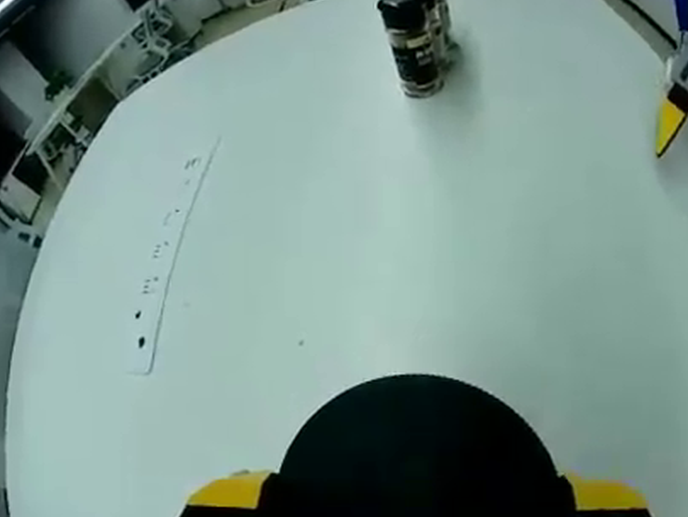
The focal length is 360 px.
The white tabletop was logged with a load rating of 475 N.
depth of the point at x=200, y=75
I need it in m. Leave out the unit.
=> 0.60
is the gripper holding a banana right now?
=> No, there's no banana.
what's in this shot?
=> A wrist-camera view of a white table with dark-capped bottles near the far edge, a pale strip with dark marks on the left, and black and yellow gripper parts at the bottom.
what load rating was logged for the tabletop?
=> 475 N
